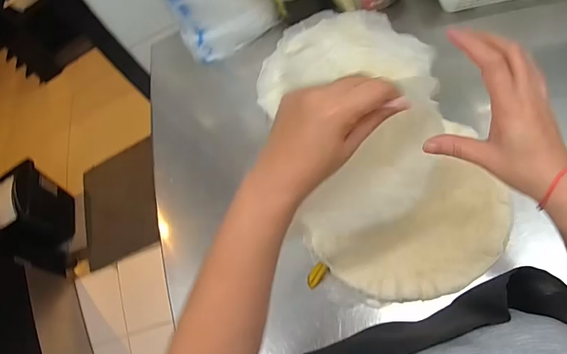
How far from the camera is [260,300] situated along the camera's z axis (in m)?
0.34

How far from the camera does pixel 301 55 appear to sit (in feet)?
1.50

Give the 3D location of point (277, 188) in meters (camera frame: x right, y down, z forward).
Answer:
(-0.004, 0.009, 0.316)

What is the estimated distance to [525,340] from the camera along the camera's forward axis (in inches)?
8.17

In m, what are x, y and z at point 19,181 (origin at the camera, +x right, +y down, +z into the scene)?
(-1.093, -0.008, 1.542)

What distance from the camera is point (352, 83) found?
0.30m

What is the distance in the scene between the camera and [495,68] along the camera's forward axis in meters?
0.28

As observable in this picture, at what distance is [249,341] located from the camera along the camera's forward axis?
1.112ft

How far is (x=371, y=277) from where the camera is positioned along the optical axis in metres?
0.49

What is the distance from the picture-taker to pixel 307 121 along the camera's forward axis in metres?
0.30

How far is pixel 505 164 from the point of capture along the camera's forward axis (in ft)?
0.96

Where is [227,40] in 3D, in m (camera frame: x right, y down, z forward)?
(-0.103, -0.229, 0.713)
